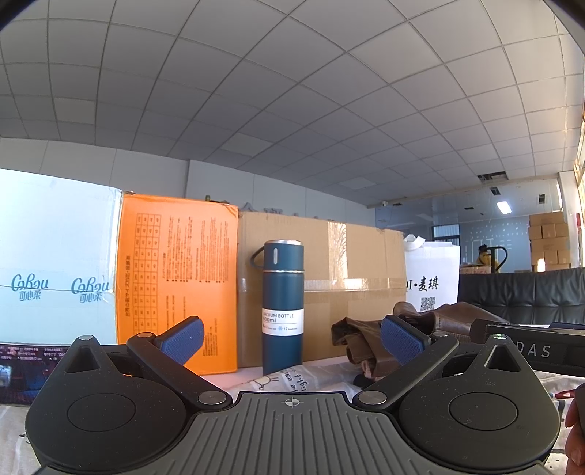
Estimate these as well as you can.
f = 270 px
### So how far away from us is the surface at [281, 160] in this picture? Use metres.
3.94

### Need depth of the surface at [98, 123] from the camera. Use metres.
2.41

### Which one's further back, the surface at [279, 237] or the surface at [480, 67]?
surface at [480, 67]

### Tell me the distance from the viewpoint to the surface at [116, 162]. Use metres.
3.11

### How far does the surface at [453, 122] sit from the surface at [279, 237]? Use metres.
3.04

